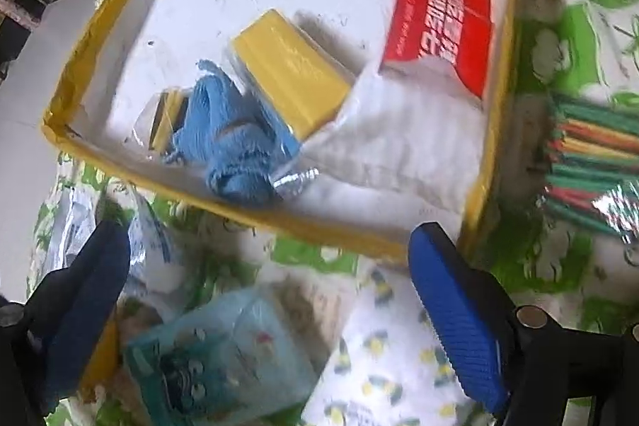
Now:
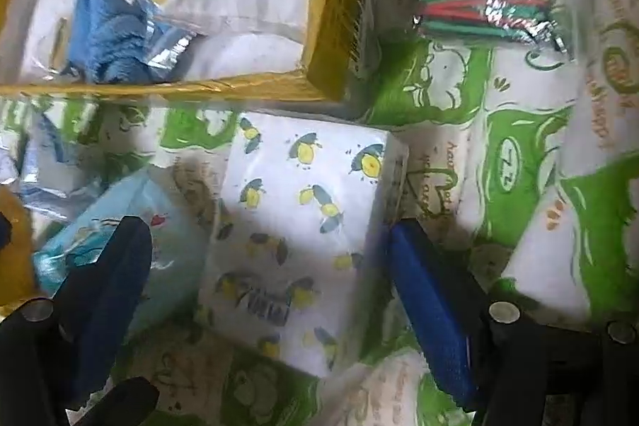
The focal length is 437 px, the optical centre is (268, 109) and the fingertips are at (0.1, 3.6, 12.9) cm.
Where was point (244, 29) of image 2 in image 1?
[386, 184]
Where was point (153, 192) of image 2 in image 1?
[263, 311]
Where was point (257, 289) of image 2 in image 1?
[366, 421]
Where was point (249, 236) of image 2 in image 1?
[367, 377]
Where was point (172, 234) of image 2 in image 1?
[278, 353]
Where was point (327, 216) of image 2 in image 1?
[443, 375]
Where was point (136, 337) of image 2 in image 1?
out of view
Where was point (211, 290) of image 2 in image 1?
[319, 412]
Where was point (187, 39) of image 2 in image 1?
[319, 170]
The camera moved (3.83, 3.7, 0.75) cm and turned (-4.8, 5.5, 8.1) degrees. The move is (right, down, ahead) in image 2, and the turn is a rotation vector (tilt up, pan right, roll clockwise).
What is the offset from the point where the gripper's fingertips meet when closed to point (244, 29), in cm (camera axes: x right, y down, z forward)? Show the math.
In image 1: (386, 184)
Lens distortion: small
Corrected for the turn = (386, 184) rotated by (4.8, -5.5, -8.1) degrees = (348, 132)
Shift in x = 348 - 244 = 104 px
Pixels from centre = 348 - 268 = 80 px
Depth = (focal length * move right - pixels from centre * move ahead) / shift = (437 * 3.83 - 80 * 0.75) / 104 = (1673.71 - 60) / 104 = 1613.71 / 104 = 15.5 cm
Right of the camera = (x - centre x) * depth / focal length = (244 - 268) * 15.5 / 437 = -0.9 cm
Down from the camera = (y - centre y) * depth / focal length = (29 - 109) * 15.5 / 437 = -2.8 cm
Offset = (right, down, depth) - fingertips = (-0.9, -2.8, 15.5) - (0.1, 3.6, 12.9) = (-1.0, -6.4, 2.6) cm
Would closing now pinch that exact spot? no
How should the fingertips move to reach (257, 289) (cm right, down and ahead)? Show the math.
In image 1: (366, 421)
Lens distortion: too large to triangulate
Depth: about 12.2 cm
Right of the camera: about -0.3 cm
Down from the camera: about 5.3 cm
Offset = (right, down, depth) - fingertips = (-0.3, 5.3, 12.2) - (0.1, 3.6, 12.9) = (-0.4, 1.7, -0.7) cm
Would closing now pinch that exact spot? maybe
